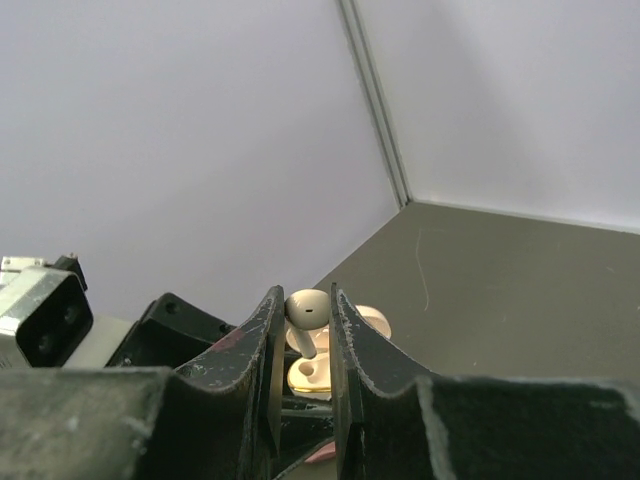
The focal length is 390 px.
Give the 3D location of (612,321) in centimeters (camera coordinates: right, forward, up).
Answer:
(36.3, 48.1, -9.7)

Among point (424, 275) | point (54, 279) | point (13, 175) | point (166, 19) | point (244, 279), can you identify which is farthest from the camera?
point (244, 279)

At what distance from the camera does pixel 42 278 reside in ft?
0.60

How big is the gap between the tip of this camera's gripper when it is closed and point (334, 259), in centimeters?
71.4

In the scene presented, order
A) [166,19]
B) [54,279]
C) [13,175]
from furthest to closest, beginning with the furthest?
[166,19] > [13,175] > [54,279]

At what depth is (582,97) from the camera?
56.5 centimetres

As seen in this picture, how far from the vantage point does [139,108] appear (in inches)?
22.37

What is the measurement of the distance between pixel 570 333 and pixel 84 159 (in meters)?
0.68

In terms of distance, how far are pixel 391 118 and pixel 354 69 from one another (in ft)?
0.43

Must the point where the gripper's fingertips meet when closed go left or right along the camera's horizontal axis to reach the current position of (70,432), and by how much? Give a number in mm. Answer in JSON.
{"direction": "left", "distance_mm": 16}

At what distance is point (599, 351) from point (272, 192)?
1.803ft

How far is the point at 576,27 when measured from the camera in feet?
1.72

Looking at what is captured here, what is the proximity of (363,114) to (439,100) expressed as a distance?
0.16 metres

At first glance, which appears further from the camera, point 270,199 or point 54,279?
point 270,199

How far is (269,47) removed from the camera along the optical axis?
2.217ft

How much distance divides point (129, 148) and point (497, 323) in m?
0.58

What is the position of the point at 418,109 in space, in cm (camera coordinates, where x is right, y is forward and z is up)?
(19.9, 78.9, 27.0)

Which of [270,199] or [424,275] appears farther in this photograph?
[270,199]

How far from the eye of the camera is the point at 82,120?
0.53 meters

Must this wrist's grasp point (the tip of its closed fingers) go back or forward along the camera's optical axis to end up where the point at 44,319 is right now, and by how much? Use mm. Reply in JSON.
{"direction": "forward", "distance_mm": 25}

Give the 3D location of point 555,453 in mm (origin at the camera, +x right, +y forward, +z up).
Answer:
(18, 30, -16)

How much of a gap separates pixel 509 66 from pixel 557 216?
0.28 metres

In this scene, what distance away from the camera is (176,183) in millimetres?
622

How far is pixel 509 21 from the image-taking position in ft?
1.89

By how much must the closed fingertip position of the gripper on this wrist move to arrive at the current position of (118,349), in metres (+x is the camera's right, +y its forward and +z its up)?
(-0.101, 0.053, -0.035)

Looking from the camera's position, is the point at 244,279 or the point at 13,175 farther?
the point at 244,279

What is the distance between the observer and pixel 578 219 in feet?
2.18
